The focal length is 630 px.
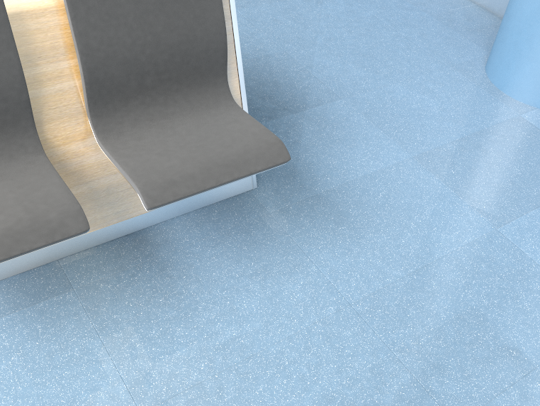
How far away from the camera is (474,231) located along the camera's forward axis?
2.39m

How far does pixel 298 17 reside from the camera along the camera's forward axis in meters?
3.55

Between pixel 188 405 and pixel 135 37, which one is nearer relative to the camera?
pixel 188 405

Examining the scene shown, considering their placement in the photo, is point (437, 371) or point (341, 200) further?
point (341, 200)

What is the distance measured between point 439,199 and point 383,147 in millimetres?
369

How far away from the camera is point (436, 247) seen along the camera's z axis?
7.55 ft

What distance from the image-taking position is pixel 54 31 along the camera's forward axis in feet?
6.12

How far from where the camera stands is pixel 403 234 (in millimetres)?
2335

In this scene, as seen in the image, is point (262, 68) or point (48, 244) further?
point (262, 68)

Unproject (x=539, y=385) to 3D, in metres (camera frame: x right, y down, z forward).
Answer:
(0.83, 0.56, 1.90)

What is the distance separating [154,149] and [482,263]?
4.05ft

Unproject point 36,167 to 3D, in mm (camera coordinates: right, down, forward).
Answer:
(-671, -102, 1845)

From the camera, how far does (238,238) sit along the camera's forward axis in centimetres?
224

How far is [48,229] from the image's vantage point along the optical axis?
5.43 ft

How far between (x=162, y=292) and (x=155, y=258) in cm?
15

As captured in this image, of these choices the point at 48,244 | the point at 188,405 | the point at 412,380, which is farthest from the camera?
the point at 412,380

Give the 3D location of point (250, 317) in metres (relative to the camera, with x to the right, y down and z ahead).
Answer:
(-0.06, 0.36, 2.00)

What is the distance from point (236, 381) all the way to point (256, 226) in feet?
2.09

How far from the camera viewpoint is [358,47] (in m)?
3.36

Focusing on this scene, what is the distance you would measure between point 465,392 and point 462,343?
0.18 meters

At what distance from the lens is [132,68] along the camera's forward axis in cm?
196

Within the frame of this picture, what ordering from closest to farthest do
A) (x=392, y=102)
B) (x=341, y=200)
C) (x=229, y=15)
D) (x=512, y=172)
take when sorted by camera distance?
(x=229, y=15)
(x=341, y=200)
(x=512, y=172)
(x=392, y=102)

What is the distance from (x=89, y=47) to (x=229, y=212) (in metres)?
0.78
